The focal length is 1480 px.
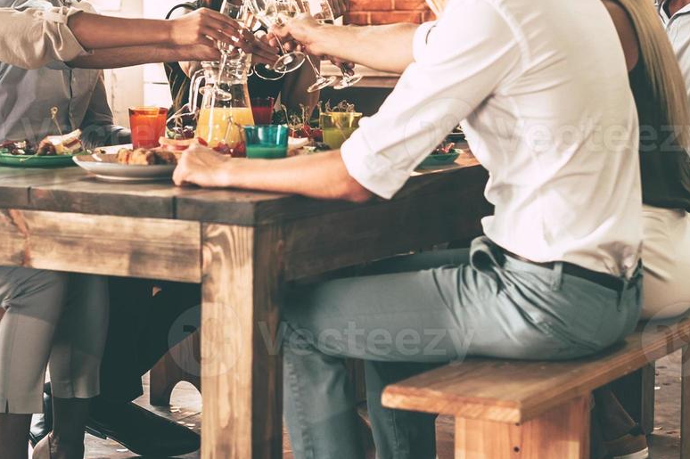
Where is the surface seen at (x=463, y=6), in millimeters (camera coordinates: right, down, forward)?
(188, -355, 2363)

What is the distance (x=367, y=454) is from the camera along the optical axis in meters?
3.74

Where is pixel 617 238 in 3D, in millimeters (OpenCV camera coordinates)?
(441, 14, 2432)

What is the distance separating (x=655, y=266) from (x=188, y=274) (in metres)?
0.89

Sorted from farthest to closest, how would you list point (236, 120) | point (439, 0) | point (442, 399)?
point (439, 0) → point (236, 120) → point (442, 399)

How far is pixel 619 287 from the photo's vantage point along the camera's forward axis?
97.9 inches

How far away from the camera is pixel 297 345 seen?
259 centimetres

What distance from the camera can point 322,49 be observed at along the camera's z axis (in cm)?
311

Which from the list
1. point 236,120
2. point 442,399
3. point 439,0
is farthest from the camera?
point 439,0

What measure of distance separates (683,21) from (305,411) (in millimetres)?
1503

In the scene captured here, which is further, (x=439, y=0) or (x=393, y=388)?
(x=439, y=0)

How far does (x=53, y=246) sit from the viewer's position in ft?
8.26

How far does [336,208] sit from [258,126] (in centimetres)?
38

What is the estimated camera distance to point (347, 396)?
2623 millimetres

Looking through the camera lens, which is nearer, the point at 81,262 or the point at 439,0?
the point at 81,262

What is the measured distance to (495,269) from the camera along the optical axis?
2471mm

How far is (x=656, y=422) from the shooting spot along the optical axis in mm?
4100

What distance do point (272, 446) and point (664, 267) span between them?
0.82 meters

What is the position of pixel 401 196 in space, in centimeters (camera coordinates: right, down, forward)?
(11, -6, 278)

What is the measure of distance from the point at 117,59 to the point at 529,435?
1274 mm

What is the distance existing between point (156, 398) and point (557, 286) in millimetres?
2021

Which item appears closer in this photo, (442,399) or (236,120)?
(442,399)

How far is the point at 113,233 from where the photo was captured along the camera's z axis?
8.04ft
